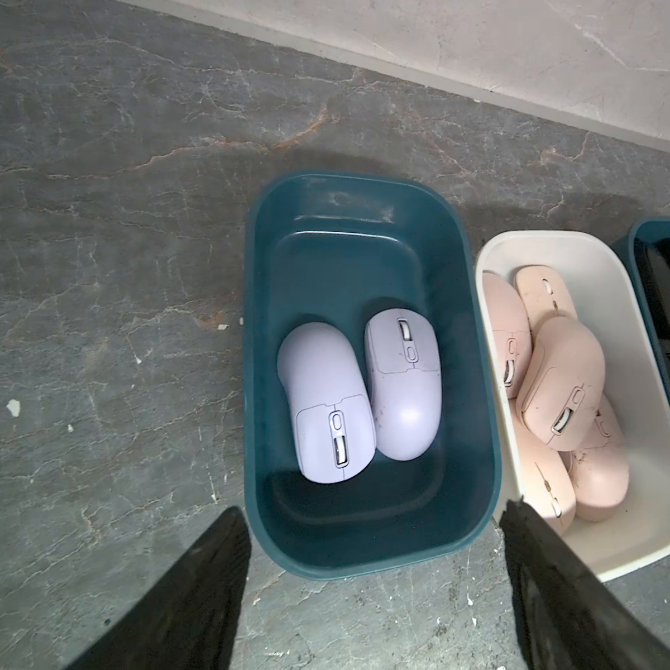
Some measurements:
sideways move to the white box at [622, 542] = Right: 19 cm.
lateral correction for the teal plastic box at [354, 243] = Left.
the teal plastic box at [354, 243] ahead of fingertips along the gripper's axis = 26 cm.
